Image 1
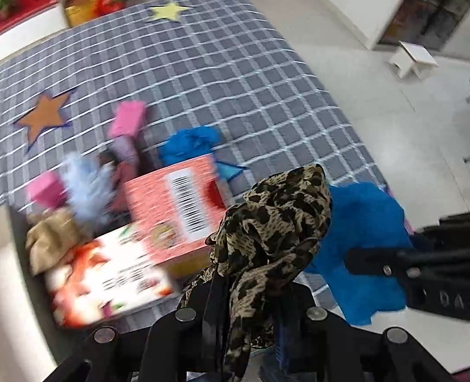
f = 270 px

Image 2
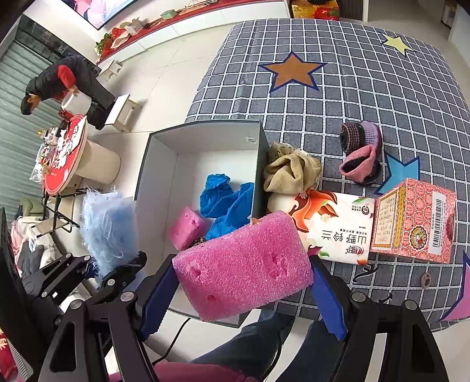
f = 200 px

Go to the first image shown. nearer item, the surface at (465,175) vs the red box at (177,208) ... the red box at (177,208)
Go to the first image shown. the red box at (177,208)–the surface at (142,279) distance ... 11.1cm
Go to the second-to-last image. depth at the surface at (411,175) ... 111.0cm
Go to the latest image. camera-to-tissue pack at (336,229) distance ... 22.0cm
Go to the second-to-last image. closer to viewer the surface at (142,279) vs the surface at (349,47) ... the surface at (142,279)
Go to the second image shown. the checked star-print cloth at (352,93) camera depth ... 31.6cm
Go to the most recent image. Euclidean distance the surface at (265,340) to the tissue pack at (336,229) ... 37.1cm
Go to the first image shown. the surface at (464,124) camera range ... 134.1cm
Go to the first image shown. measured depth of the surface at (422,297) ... 9.6cm
